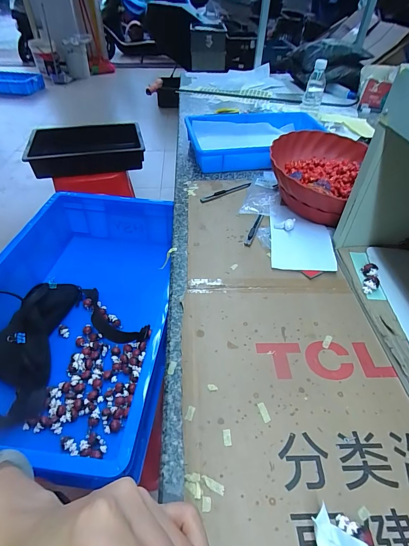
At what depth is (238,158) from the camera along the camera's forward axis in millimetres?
742

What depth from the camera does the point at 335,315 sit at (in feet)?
1.455

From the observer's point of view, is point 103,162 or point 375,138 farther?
point 103,162

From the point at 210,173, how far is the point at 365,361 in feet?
1.803

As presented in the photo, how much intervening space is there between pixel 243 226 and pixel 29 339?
1.570 ft

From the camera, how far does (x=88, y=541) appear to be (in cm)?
14.5

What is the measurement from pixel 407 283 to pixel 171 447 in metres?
0.416

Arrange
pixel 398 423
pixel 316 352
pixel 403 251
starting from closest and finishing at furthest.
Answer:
pixel 398 423 < pixel 316 352 < pixel 403 251

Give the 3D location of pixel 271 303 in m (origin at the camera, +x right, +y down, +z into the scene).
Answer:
(0.098, 0.044, 0.453)

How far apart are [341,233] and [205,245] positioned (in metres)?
0.233

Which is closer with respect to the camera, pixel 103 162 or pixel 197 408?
pixel 197 408

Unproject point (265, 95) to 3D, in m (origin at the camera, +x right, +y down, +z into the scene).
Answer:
(0.260, -0.761, 1.315)

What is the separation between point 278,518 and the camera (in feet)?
0.903

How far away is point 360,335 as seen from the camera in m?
0.417

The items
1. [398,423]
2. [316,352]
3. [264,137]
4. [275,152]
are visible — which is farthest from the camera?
[264,137]

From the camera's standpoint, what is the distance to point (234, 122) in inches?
35.93

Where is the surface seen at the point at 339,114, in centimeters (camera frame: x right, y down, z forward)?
(51.4, -60.1, 116.4)

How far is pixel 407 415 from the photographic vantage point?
346 mm

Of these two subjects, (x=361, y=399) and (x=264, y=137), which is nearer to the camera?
(x=361, y=399)

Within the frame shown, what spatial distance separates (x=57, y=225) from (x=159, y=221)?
30.2 cm

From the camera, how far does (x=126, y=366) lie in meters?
0.637

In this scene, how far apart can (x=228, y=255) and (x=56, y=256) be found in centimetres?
62.1

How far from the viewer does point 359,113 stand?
46.26 inches
